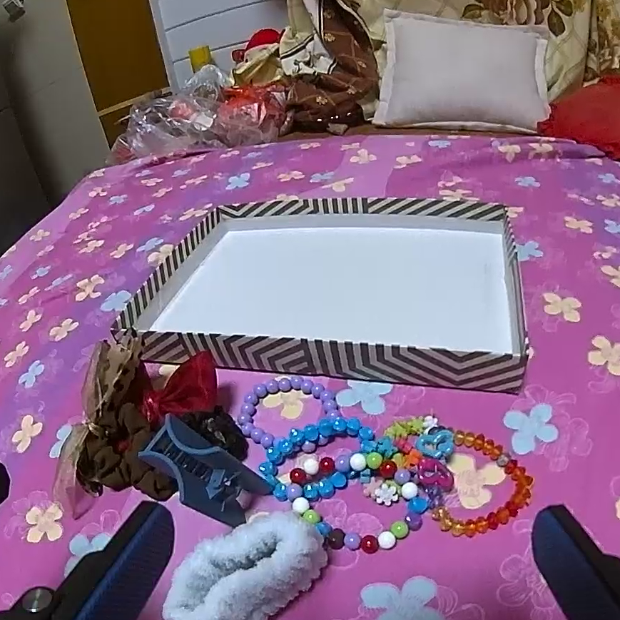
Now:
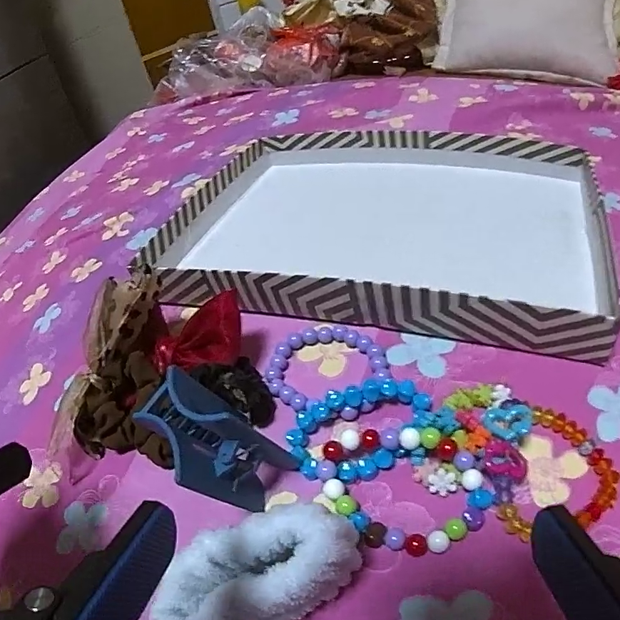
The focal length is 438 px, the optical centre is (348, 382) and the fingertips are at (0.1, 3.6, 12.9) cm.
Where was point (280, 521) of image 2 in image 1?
[262, 527]
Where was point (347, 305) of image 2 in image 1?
[301, 359]
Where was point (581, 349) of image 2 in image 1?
[495, 382]
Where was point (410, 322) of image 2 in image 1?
[354, 370]
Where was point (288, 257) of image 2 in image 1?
[249, 317]
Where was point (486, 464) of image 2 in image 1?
[419, 477]
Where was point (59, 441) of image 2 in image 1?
[62, 483]
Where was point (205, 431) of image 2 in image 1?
[196, 463]
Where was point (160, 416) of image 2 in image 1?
[161, 452]
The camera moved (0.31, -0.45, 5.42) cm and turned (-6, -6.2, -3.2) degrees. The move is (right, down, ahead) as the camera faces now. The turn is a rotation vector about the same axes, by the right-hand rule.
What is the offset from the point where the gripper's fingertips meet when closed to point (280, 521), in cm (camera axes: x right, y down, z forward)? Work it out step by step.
Match in image 1: (262, 527)
Lens distortion: small
Without the rotation = (262, 527) rotated by (6, 6.2, 3.2) degrees = (306, 472)
Disparity in y = 472 − 521 = -49 px
Pixels from centre = 472 − 382 = 90 px
Depth = (focal length × move down − pixels from centre × move ahead) ÷ disparity = (438 × (-0.45) − 90 × 5.42) ÷ (-49) = (-197.1 − 487.8) ÷ (-49) = -684.9 ÷ (-49) = 14.0 cm
Right of the camera ≈ -2.3 cm
Down from the camera ≈ 4.7 cm
From the fingertips = (right, down, depth) − fingertips = (-2.3, 4.7, 14.0) − (0.1, 3.6, 12.9) = (-2.4, 1.1, 1.1) cm
Between the fingers? maybe
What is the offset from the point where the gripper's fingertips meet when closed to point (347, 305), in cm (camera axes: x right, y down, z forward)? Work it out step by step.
Match in image 1: (301, 359)
Lens distortion: small
Without the rotation = (301, 359) rotated by (6, 6.2, 3.2) degrees = (351, 312)
Disparity in y = 312 − 305 = 7 px, too small to triangulate
Estimated depth ≈ 24.7 cm
Right of the camera = (x − centre x) × depth ÷ focal length = (347 − 348) × 24.7 ÷ 438 = -0.1 cm
Down from the camera = (y − centre y) × depth ÷ focal length = (305 − 382) × 24.7 ÷ 438 = -4.3 cm
From the fingertips = (right, down, depth) − fingertips = (-0.1, -4.3, 24.7) − (0.1, 3.6, 12.9) = (-0.2, -7.9, 11.8) cm
Between the fingers? no
